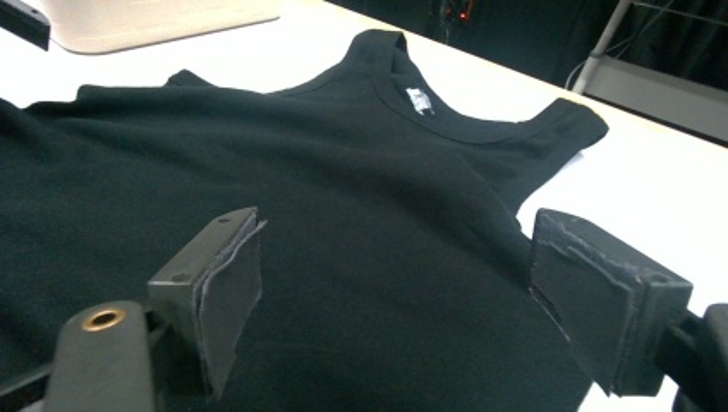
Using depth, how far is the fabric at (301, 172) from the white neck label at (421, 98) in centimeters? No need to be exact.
14
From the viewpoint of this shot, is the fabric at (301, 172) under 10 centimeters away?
nope
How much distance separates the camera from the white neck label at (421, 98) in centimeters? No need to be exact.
32
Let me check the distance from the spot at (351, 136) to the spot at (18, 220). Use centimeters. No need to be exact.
20
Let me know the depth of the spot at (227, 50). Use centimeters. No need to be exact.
38
